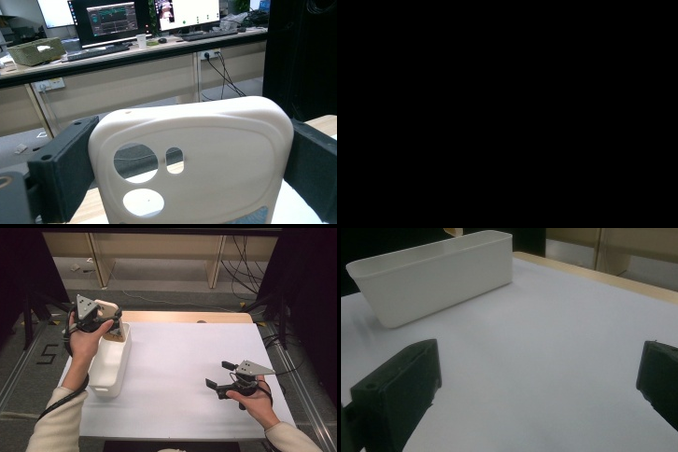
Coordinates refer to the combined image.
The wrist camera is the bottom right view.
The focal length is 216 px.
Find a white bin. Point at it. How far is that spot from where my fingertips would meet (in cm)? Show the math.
Where the fingertips would meet: at (535, 345), depth: about 11.2 cm
White bin: at (437, 274), depth: about 35.1 cm
Ahead = object depth - fingertip depth = 35.1 - 11.2 = 23.9 cm
Right of the fingertips: about -14.1 cm
Down from the fingertips: about -10.3 cm
Straight-line distance = sqrt(ahead^2 + right^2 + down^2) = sqrt(23.9^2 + (-14.1)^2 + (-10.3)^2) = 29.6 cm
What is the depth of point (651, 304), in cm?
36.1
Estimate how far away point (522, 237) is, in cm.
137.7
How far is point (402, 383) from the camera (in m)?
0.066
